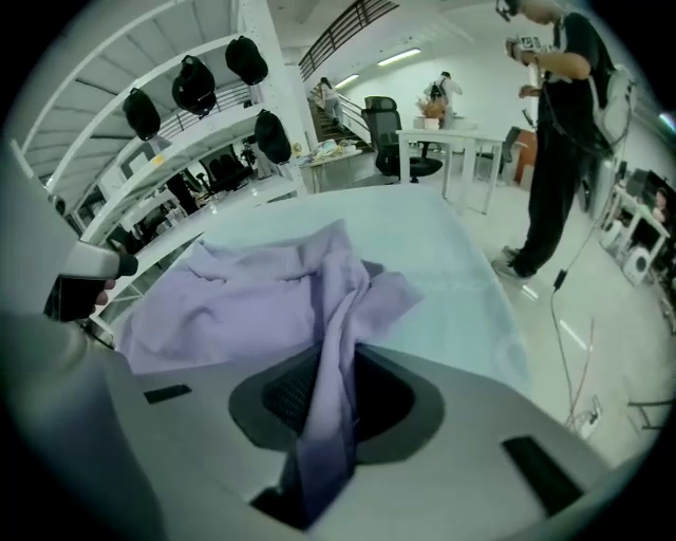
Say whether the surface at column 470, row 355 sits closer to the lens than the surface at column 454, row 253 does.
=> yes
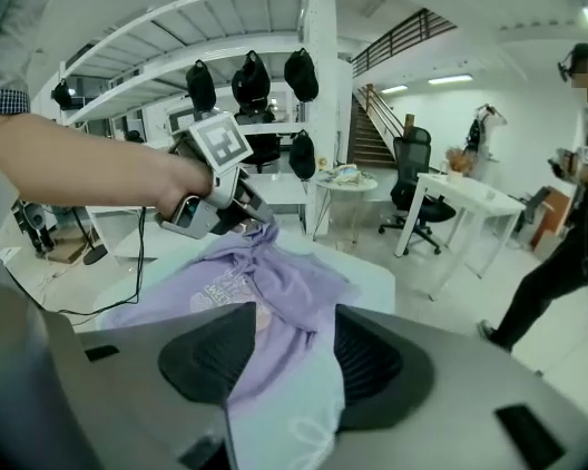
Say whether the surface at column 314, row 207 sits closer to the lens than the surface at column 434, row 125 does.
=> yes
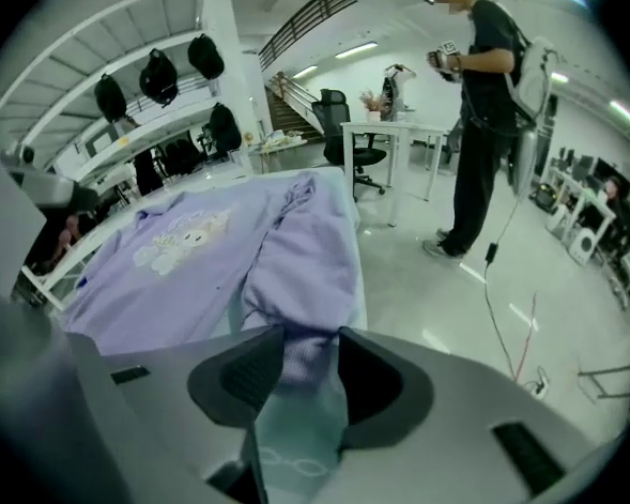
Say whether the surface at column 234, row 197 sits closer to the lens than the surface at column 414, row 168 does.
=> yes
